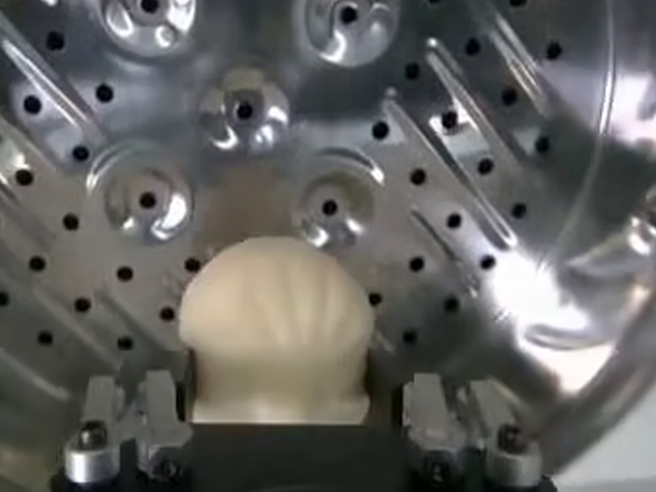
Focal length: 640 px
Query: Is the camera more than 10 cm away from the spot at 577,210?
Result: Yes
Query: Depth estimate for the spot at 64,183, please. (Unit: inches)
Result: Roughly 9.3 in.
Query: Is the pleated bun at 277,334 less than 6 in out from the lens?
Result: No
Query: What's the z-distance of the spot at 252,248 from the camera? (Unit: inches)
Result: About 9.3 in from the camera.
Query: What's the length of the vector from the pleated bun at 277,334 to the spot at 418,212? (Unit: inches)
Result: 3.1 in or so.
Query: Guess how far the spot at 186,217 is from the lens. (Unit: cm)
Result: It's about 24.8 cm away.
